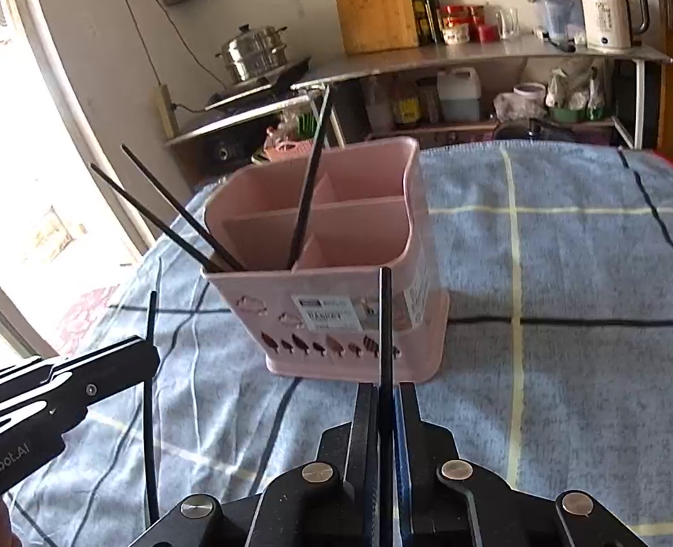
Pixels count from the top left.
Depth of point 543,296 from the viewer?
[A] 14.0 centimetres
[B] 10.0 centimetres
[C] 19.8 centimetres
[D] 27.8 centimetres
[D]
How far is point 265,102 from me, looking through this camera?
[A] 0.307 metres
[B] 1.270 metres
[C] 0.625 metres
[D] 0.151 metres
[B]
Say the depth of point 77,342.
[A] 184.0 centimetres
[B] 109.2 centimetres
[A]
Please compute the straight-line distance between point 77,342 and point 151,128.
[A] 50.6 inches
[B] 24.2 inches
[A]
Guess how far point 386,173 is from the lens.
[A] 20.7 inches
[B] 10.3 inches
[B]
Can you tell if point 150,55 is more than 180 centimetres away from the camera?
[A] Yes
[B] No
[B]
